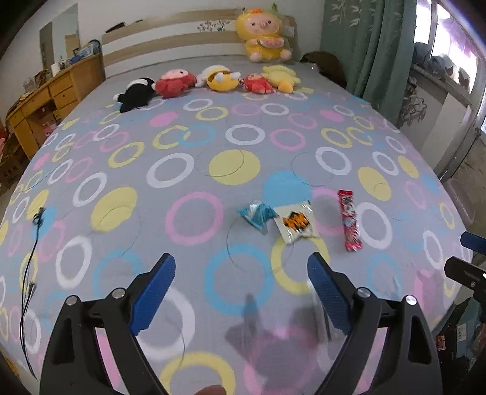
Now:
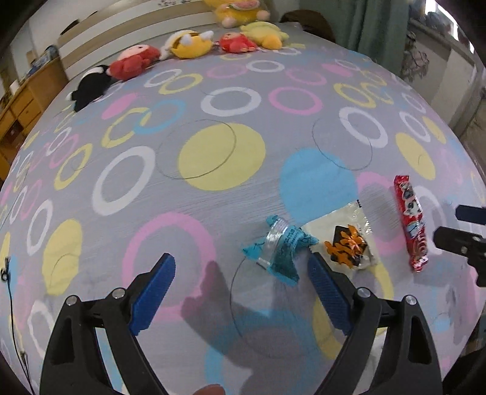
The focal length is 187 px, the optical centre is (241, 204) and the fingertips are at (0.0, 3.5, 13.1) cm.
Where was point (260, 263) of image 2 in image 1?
[246, 218]
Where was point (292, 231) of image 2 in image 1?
[263, 204]
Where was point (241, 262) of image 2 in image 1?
[236, 218]
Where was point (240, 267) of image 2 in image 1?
[235, 221]
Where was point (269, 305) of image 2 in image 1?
[247, 241]
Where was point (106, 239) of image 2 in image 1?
[156, 201]
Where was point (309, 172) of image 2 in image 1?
[283, 183]
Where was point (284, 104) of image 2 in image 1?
[279, 141]
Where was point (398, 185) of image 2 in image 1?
[340, 195]
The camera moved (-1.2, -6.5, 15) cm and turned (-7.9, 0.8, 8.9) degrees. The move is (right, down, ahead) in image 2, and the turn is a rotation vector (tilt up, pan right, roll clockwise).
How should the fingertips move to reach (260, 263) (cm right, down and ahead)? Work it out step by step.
In image 1: (246, 218)
Lens distortion: small
With the camera's turn undone = (246, 218) rotated by (7.9, -0.8, -8.9) degrees = (243, 192)
Disparity in y = 192 − 263 = -71 px
Pixels from centre = 192 − 204 = -12 px
Depth = (focal length × move down − pixels from centre × move ahead) / disparity = (187 × (-6.5) − (-12) × 15) / (-71) = (-1215.5 − (-180)) / (-71) = -1035.5 / (-71) = 14.6 cm
Right of the camera ≈ 1.6 cm
Down from the camera ≈ 4.8 cm
Offset = (right, down, depth) − fingertips = (1.6, 4.8, 14.6) − (0.0, 3.5, 13.1) = (1.6, 1.3, 1.5) cm
Is that point where the fingertips would close? maybe
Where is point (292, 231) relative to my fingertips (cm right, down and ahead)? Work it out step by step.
In image 1: (263, 204)
Lens distortion: small
With the camera's turn undone = (263, 204) rotated by (7.9, -0.8, -8.9) degrees = (258, 175)
Disparity in y = 175 − 231 = -56 px
Pixels from centre = 175 − 204 = -29 px
Depth = (focal length × move down − pixels from centre × move ahead) / disparity = (187 × (-6.5) − (-29) × 15) / (-56) = (-1215.5 − (-435)) / (-56) = -780.5 / (-56) = 13.9 cm
Right of the camera ≈ 4.0 cm
Down from the camera ≈ 2.1 cm
Offset = (right, down, depth) − fingertips = (4.0, 2.1, 13.9) − (0.0, 3.5, 13.1) = (4.0, -1.4, 0.8) cm
Is that point where the fingertips would close? maybe
